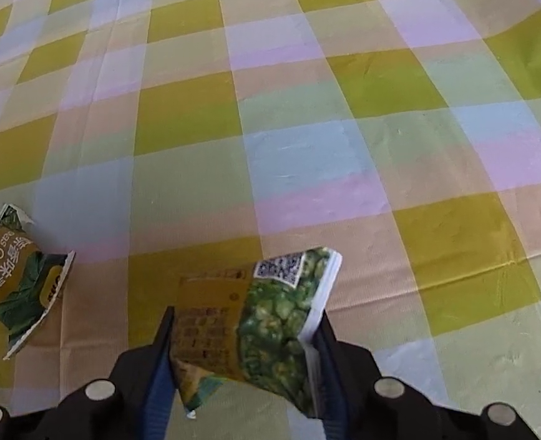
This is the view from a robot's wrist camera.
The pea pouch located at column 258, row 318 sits 9.3 centimeters from the camera.
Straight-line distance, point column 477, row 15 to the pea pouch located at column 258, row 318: 25.6 centimeters.
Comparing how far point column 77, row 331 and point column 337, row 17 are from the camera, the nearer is point column 77, row 331.
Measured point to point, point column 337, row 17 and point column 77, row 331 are 24.1 centimeters apart.
